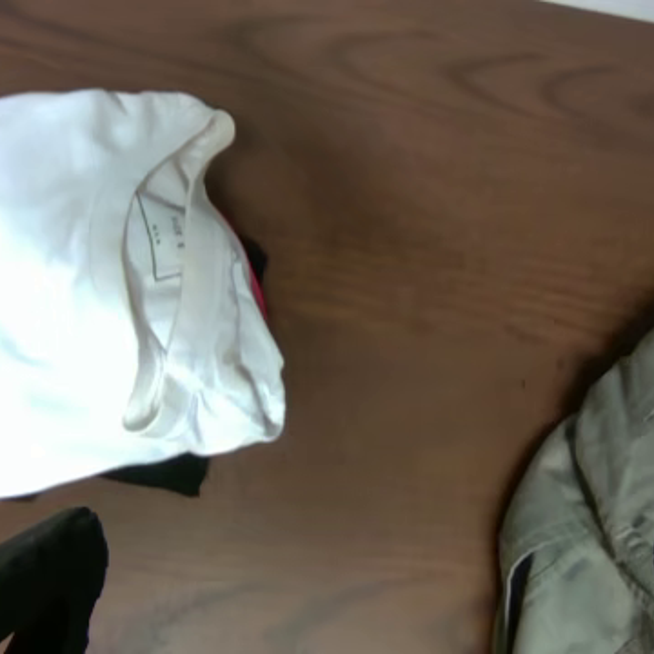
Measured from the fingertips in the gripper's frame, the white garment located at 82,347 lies 5.8 inches to the left, 2.5 inches down and 7.3 inches forward.
